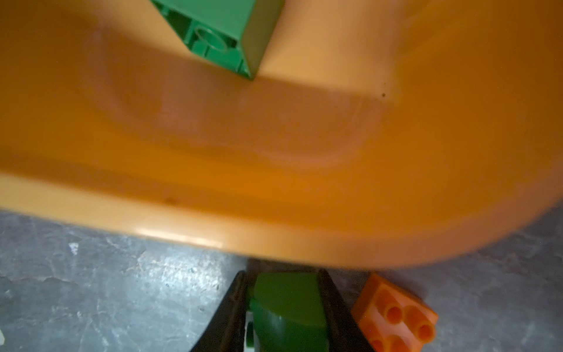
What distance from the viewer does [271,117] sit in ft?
0.302

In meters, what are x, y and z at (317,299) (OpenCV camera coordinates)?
(0.015, 0.045, 0.074)

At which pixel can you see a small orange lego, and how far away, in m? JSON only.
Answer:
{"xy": [396, 311], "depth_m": 0.089}

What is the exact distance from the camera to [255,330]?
7.2 centimetres

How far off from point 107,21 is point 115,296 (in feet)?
0.402

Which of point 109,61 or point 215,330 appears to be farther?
point 109,61

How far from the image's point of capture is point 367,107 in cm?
9.2

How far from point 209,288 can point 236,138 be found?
0.071 meters

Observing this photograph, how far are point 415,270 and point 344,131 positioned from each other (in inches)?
2.98

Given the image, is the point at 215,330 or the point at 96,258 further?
the point at 96,258

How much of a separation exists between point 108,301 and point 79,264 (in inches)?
0.89

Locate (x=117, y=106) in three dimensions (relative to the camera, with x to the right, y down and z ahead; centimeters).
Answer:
(-7.1, -2.7, 8.8)

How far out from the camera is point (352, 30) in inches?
3.58

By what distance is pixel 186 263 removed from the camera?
0.099 metres

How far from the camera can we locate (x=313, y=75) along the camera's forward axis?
0.092 meters

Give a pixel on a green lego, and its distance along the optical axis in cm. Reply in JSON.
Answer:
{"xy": [286, 301], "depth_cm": 7.3}

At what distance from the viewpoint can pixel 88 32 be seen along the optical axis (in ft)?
0.280

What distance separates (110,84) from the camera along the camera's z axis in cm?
8.8
